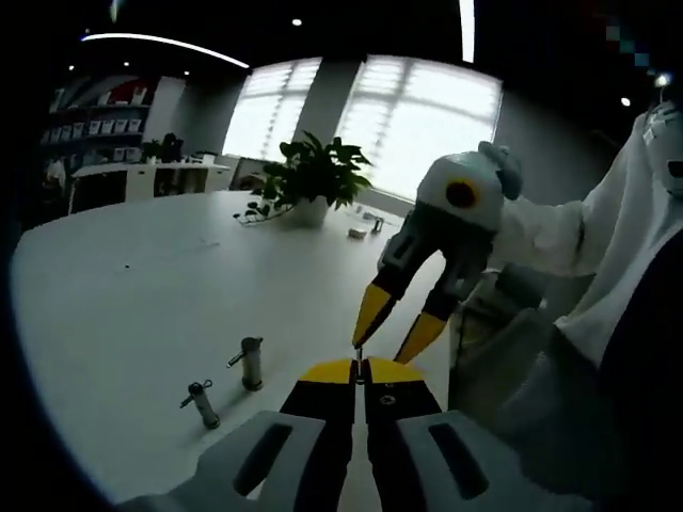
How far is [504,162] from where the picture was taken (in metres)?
0.14

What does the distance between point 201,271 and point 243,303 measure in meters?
0.13

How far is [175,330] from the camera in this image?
223 mm

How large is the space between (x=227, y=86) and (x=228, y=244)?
4988 millimetres

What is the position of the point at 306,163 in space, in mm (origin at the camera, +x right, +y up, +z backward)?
(-182, 357, -767)

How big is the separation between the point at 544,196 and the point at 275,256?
2.61 meters

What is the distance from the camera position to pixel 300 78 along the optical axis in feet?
8.31

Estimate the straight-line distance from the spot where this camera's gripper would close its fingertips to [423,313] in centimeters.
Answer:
6.4

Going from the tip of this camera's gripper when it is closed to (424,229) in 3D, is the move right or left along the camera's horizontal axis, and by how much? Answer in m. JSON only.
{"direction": "right", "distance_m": 0.057}

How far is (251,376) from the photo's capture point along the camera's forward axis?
0.640 feet

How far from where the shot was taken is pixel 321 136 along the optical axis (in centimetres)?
249.8

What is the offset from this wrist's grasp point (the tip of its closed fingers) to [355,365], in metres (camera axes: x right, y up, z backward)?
(-0.004, 0.007, 0.013)

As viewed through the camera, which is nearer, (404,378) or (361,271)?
(404,378)

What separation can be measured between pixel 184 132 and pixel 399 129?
4.86m

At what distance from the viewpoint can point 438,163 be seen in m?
0.15

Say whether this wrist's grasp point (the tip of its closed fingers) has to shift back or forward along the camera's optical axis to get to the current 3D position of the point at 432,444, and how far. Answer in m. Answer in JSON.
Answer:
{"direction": "back", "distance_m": 0.071}

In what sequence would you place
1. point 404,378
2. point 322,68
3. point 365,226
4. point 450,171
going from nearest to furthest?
point 404,378, point 450,171, point 365,226, point 322,68

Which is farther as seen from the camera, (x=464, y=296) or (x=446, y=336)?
(x=446, y=336)

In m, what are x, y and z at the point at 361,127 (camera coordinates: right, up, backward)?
(0.061, 1.575, -2.347)

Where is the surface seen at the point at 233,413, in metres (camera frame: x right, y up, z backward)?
(-0.124, -0.155, -0.164)

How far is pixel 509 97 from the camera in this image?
62.88 inches

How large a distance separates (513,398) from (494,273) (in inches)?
71.13

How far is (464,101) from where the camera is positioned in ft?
6.07

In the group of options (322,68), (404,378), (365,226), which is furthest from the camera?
(322,68)

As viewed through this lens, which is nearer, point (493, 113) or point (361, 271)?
point (361, 271)

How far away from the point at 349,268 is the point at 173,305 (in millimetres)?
428

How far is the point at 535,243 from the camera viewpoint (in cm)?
22.1
